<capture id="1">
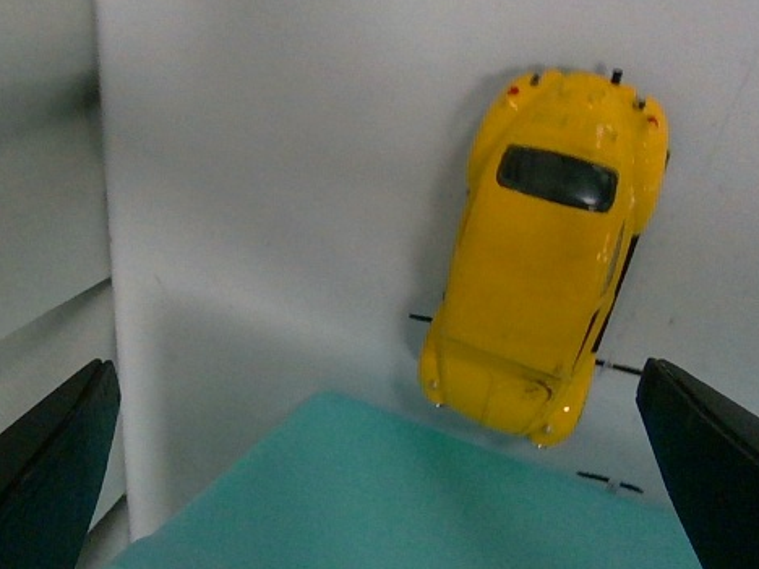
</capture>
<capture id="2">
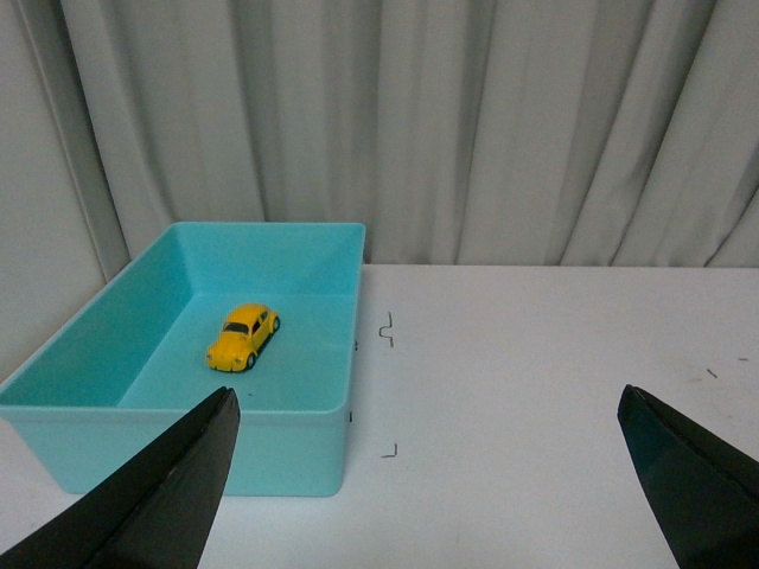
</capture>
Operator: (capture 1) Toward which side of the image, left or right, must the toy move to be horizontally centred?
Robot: left
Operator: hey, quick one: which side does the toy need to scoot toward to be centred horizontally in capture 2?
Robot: right
